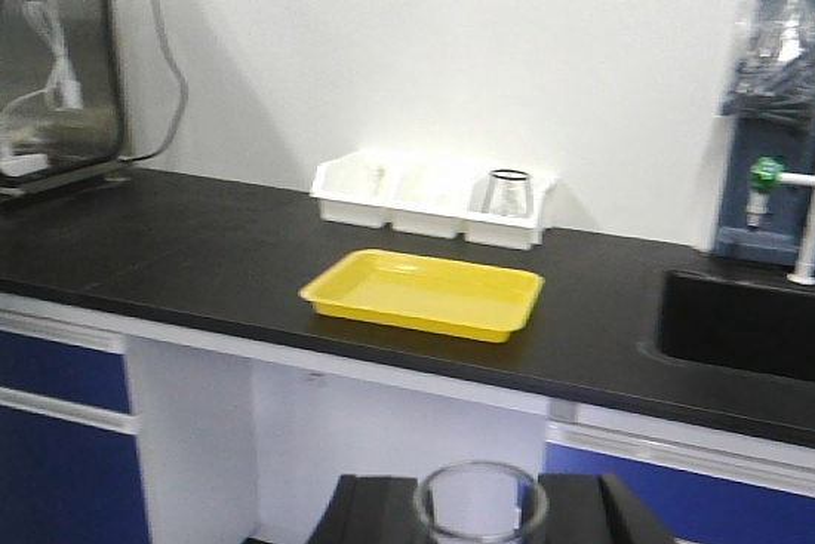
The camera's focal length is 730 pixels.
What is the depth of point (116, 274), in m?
1.162
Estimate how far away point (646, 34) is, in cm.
143.4
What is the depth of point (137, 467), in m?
1.229
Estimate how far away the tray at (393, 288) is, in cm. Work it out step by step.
Actual size ~ 33.2 cm
Edges: (318, 277), (531, 310)
Apparent size = sqrt((531 - 318)**2 + (310 - 277)**2) = 216 px
Depth = focal length * actual size / apparent size = 730 * 33.2 / 216 = 112.2 cm
